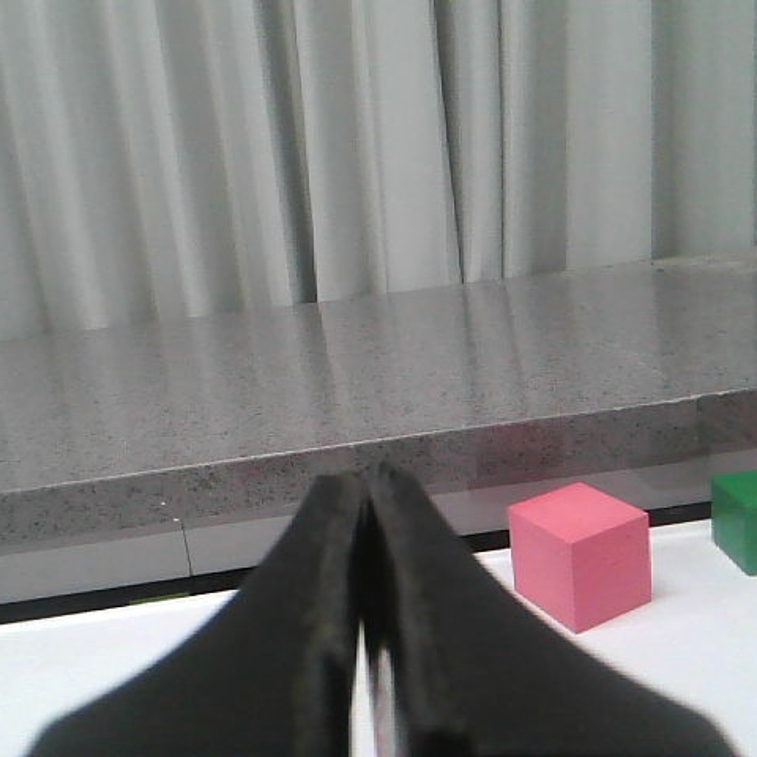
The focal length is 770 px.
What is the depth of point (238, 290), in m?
1.218
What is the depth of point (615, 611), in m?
0.474
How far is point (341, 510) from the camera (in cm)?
10.5
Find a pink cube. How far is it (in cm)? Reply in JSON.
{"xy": [579, 540], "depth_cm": 45.5}
